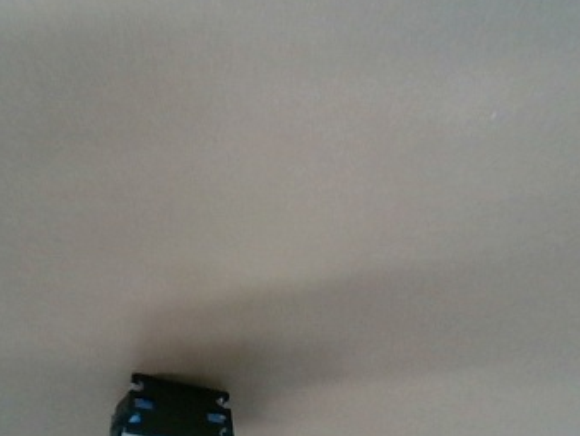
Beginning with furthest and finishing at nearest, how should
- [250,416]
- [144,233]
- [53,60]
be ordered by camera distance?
1. [250,416]
2. [144,233]
3. [53,60]

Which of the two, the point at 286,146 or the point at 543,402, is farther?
the point at 543,402

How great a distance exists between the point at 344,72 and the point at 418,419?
0.121 metres

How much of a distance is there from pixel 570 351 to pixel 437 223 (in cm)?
7.0

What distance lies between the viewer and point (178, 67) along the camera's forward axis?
16.9 centimetres

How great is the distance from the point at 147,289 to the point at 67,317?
2.6 cm

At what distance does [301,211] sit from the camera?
18.9 centimetres

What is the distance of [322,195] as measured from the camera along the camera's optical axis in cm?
18.8

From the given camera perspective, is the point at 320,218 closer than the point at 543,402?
Yes

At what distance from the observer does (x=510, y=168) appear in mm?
193

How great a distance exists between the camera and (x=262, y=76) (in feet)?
0.567

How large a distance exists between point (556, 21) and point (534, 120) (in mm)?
26

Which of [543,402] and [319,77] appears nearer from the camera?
[319,77]

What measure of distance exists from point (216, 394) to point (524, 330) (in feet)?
0.331

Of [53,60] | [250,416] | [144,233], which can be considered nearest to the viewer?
[53,60]

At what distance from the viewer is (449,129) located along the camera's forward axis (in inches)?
7.31

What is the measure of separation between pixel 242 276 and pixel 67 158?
0.195 ft

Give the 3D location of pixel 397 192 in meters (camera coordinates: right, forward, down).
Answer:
(0.030, 0.191, -0.007)

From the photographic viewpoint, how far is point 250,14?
16.7 centimetres

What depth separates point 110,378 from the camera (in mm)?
202

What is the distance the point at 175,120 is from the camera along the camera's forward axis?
174mm

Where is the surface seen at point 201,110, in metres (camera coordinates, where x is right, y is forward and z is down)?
(-0.023, 0.174, -0.028)

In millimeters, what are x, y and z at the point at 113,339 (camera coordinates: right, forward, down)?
(-54, 197, 37)
